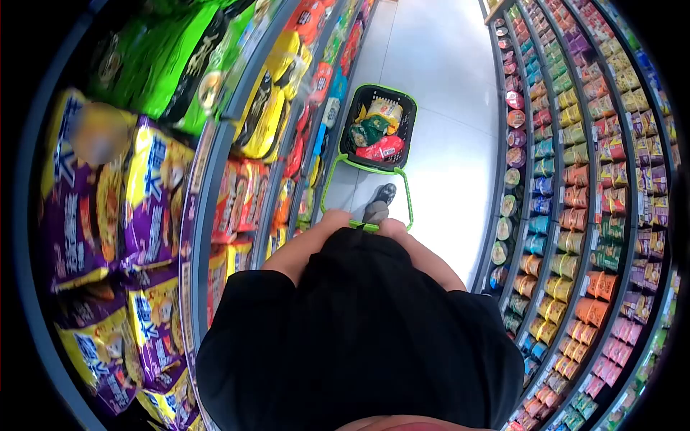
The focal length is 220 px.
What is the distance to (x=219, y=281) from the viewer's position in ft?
1.499

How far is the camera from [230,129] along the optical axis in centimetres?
32.4

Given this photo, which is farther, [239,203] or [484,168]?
[484,168]

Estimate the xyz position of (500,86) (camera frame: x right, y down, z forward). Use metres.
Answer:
(1.383, -1.230, 1.405)

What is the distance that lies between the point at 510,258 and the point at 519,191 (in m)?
0.533

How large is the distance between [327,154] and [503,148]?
140.5 cm

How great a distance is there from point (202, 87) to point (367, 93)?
1148mm

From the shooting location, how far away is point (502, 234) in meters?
1.358

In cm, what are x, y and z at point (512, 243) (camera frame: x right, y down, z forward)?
(119.3, 17.4, 129.8)

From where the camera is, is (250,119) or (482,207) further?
(482,207)

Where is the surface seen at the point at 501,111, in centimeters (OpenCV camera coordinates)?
(132.4, -94.2, 142.0)

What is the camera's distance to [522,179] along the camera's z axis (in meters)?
1.259

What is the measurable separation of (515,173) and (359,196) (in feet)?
3.955

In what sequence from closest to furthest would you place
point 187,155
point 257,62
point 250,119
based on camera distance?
point 187,155 < point 257,62 < point 250,119

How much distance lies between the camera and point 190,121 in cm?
23.6

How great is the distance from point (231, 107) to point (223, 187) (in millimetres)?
169

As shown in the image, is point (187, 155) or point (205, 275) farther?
point (205, 275)

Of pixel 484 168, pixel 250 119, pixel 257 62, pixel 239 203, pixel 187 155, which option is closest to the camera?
pixel 187 155

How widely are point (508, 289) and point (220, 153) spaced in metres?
1.674

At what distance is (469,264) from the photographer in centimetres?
166.7

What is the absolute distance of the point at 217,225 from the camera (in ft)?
1.349

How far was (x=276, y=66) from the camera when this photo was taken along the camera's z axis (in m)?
0.508

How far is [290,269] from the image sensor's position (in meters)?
0.433
